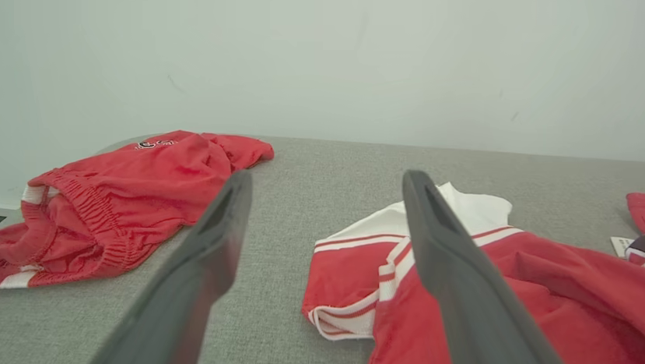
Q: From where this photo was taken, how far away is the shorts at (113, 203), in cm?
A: ~28 centimetres.
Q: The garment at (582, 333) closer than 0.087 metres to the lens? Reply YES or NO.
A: NO.
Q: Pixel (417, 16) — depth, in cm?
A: ~56 centimetres.
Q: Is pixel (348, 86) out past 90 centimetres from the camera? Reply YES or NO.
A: NO.
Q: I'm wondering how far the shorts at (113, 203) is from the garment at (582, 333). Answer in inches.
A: ~13 inches.
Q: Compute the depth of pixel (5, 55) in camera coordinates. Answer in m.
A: ~0.63 metres.
